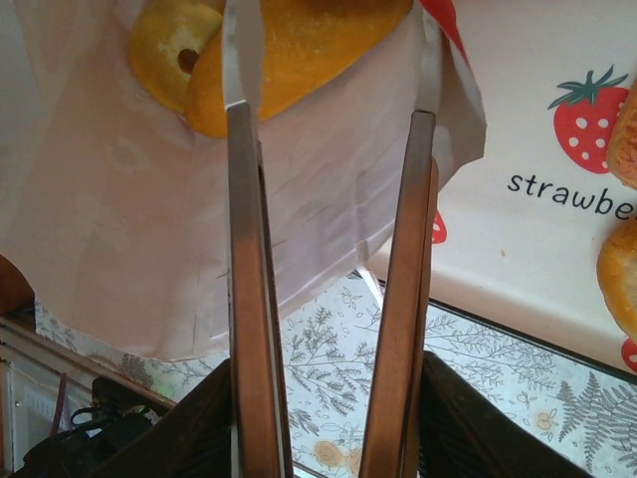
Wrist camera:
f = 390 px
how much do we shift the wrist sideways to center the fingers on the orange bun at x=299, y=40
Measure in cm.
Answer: It comes to 1.4 cm to the left.
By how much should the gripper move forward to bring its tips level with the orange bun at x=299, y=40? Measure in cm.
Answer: Close to 16.5 cm.
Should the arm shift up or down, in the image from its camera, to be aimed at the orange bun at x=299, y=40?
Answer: Looks like up.
